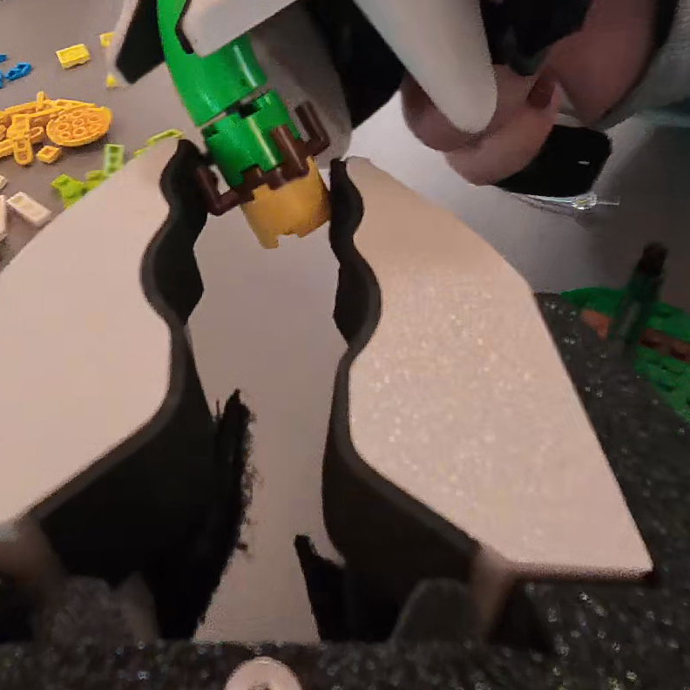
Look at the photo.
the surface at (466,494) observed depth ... 7.4 centimetres
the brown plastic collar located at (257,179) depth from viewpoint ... 11.6 centimetres
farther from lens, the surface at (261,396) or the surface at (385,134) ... The surface at (385,134)
